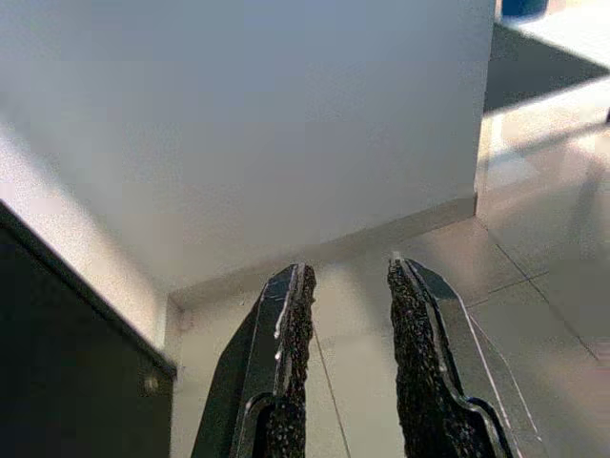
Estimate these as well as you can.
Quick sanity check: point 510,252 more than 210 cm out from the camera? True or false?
False.
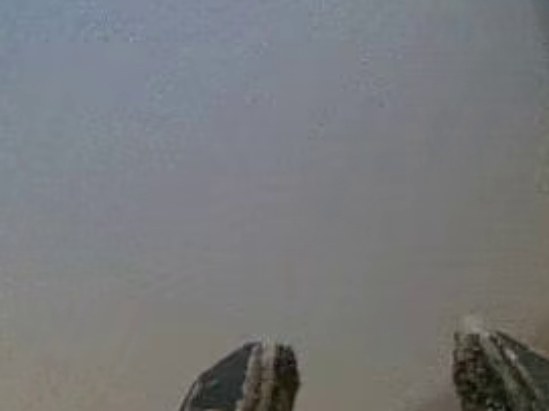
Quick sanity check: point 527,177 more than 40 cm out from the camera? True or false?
True.
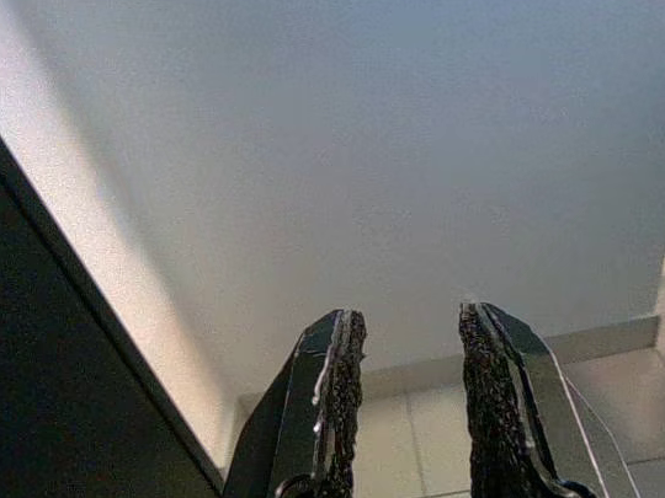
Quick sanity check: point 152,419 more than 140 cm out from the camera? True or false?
False.
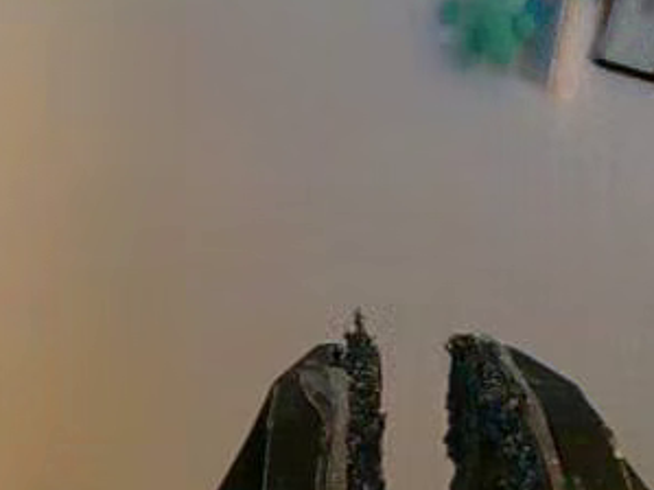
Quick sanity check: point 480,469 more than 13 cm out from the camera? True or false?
False.
